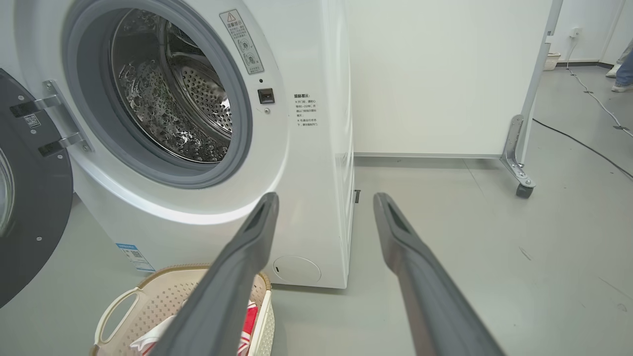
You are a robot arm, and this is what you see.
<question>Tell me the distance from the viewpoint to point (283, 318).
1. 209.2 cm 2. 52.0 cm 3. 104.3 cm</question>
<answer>2</answer>
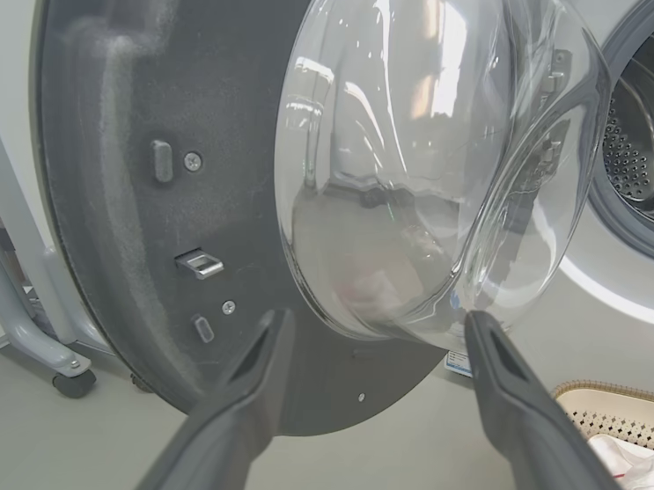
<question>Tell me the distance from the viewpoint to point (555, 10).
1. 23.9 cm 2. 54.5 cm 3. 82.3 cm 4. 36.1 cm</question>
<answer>1</answer>
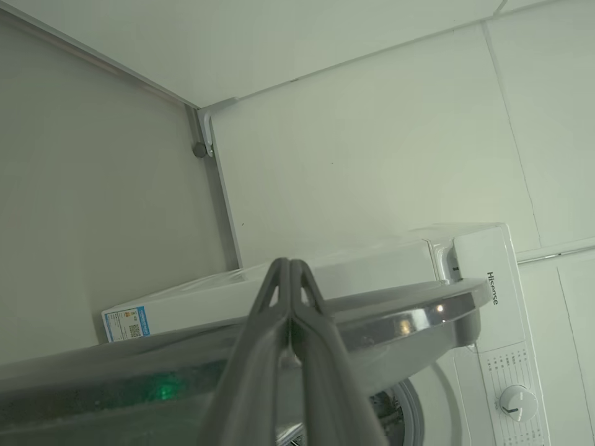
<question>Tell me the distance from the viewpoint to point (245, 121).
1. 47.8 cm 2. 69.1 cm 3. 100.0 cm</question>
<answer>3</answer>
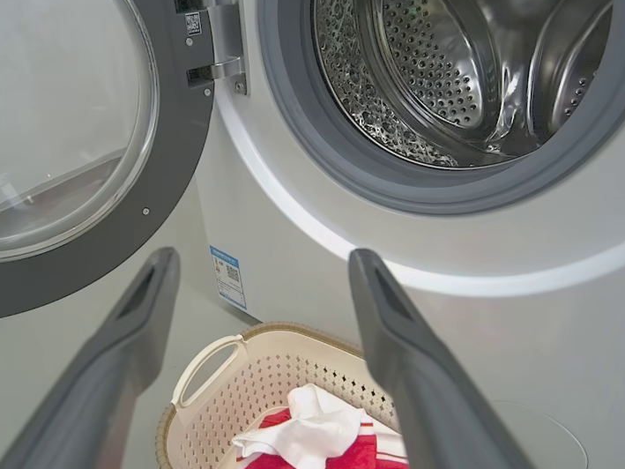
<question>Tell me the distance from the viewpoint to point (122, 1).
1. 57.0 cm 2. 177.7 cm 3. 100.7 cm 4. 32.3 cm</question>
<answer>4</answer>
